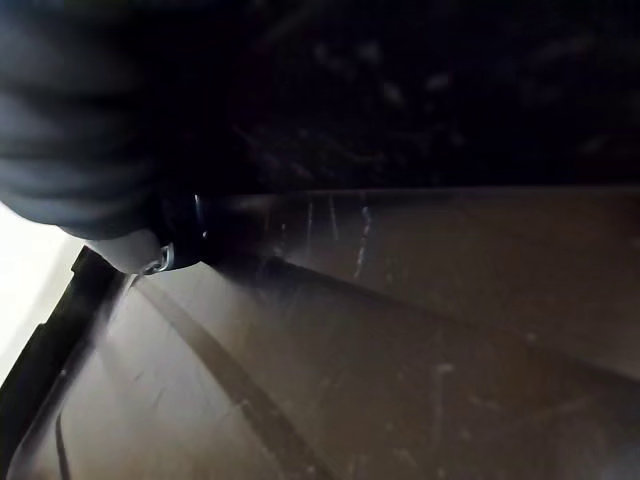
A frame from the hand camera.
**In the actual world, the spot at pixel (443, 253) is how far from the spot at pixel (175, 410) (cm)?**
roughly 9.4 cm

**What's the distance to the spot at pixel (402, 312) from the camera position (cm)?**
Looks like 6.4 cm.

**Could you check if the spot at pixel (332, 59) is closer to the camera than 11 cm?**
yep

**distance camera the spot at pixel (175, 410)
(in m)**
Maybe 0.102 m.

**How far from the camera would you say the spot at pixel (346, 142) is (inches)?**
The depth is 2.8 in.

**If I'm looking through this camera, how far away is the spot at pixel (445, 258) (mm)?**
Looks like 61 mm.

